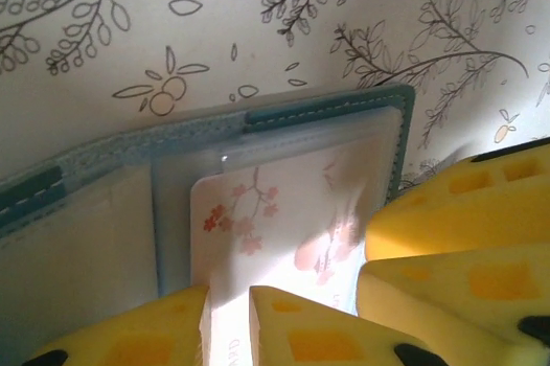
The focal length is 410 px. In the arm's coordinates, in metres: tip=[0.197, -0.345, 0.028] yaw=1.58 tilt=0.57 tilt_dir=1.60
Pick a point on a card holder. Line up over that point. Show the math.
Card holder: at (76, 239)
Where the gripper would land: (224, 295)
Offset right in the picture: about -0.030 m
Offset up in the picture: about 0.027 m
Picture right, in the arm's axes = (cos(yaw), sin(yaw)) = (cos(1.58), sin(1.58)) = (-0.009, 1.000)
Picture up, in the arm's axes = (-sin(yaw), cos(yaw)) = (-1.000, -0.009)
Move = offset right * picture right + offset up * picture up = -0.030 * (-0.009, 1.000) + 0.027 * (-1.000, -0.009) = (-0.027, -0.030) m
New position = tip + move = (0.197, -0.345) + (-0.027, -0.030) = (0.170, -0.375) m
Distance to move = sqrt((-0.027)^2 + (-0.030)^2) = 0.040 m
Lined up before moving (within 0.02 m)? 0.040 >= 0.02, so no
